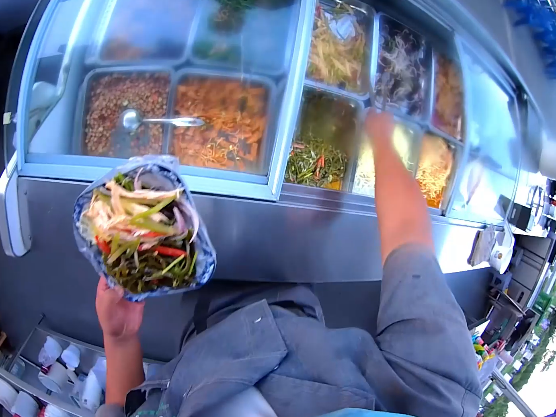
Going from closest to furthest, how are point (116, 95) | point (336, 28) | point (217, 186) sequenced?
point (217, 186) → point (116, 95) → point (336, 28)

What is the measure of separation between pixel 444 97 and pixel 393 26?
0.371 m

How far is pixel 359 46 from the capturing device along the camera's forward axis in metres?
0.697

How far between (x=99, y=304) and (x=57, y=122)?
566 mm

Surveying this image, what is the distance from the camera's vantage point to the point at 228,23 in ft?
1.874

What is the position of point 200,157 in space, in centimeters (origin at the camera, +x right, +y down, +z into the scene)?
(-21.3, -14.1, 65.2)

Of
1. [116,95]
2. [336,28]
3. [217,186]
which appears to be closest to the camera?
[217,186]

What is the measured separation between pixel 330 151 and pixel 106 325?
719 millimetres

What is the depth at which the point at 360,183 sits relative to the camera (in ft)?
2.709

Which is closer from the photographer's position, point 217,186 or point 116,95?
point 217,186

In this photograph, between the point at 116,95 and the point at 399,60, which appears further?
the point at 399,60

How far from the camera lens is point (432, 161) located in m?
0.853

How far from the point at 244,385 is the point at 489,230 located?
1142 millimetres

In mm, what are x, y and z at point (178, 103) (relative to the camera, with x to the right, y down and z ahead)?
(-270, -288, 595)

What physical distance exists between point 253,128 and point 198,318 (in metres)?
0.506

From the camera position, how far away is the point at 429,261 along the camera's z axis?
273mm

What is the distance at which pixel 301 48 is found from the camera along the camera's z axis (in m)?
0.427

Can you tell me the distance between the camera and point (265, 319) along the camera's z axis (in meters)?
0.342

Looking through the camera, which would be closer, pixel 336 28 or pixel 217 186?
pixel 217 186

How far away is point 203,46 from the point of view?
0.552m

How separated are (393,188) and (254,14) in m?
0.644

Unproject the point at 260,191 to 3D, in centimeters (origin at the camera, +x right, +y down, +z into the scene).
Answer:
(-3.7, -3.4, 50.7)

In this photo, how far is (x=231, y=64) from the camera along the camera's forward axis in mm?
585
